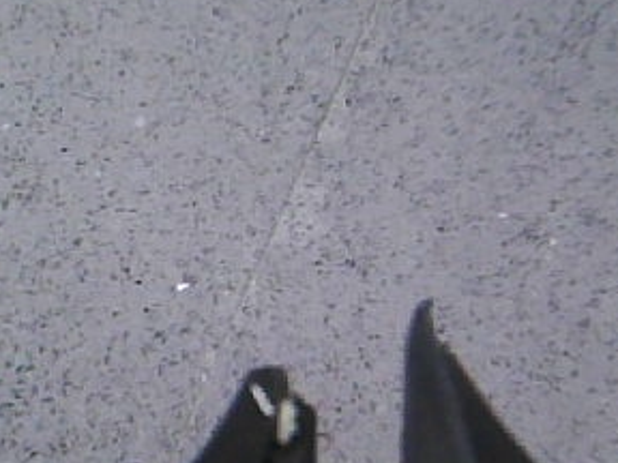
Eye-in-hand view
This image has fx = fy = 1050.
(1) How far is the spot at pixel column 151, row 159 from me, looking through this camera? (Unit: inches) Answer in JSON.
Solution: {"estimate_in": 14.7}
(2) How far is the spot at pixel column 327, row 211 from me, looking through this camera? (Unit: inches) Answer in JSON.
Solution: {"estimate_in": 14.4}
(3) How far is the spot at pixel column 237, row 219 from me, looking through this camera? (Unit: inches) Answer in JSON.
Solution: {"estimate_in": 14.3}
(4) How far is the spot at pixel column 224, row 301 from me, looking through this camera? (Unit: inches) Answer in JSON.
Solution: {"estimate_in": 13.8}
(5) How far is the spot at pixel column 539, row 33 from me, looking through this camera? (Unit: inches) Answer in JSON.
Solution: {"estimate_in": 15.9}
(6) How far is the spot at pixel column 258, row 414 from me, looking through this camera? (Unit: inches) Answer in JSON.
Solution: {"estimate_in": 3.9}
